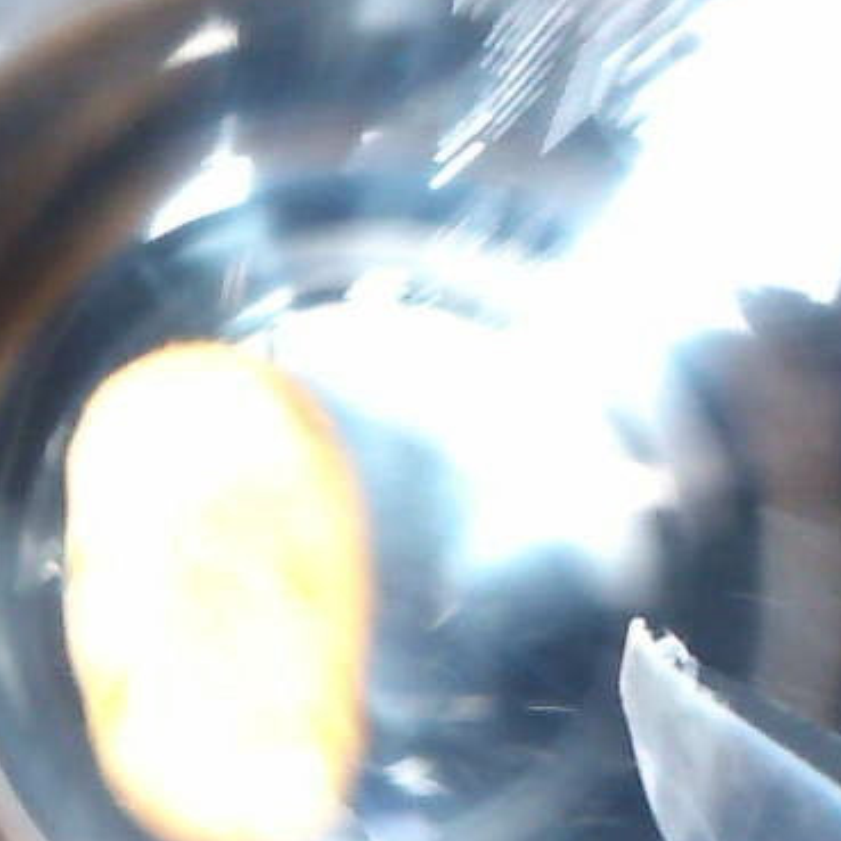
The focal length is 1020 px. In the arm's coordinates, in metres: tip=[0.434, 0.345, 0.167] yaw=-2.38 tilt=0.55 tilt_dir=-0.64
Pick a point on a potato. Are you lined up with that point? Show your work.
Potato: at (217, 600)
Where the gripper would land: (323, 687)
Offset right in the image ≈ -0.018 m
Offset up in the image ≈ 0.014 m
Image right, in the arm's axes = (cos(yaw), sin(yaw)) = (cos(-2.38), sin(-2.38)) = (-0.724, -0.690)
Image up, in the arm's axes = (-sin(yaw), cos(yaw)) = (0.690, -0.724)
Move = offset right · image right + offset up · image up = -0.018 · (-0.724, -0.690) + 0.014 · (0.690, -0.724) = (0.023, 0.002) m
New position = tip + move = (0.434, 0.345) + (0.023, 0.002) = (0.457, 0.347) m
Length of the move = √(0.023² + 0.002²) = 0.023 m
Lined up (within 0.02 m)? 0.023 ≥ 0.02, so no
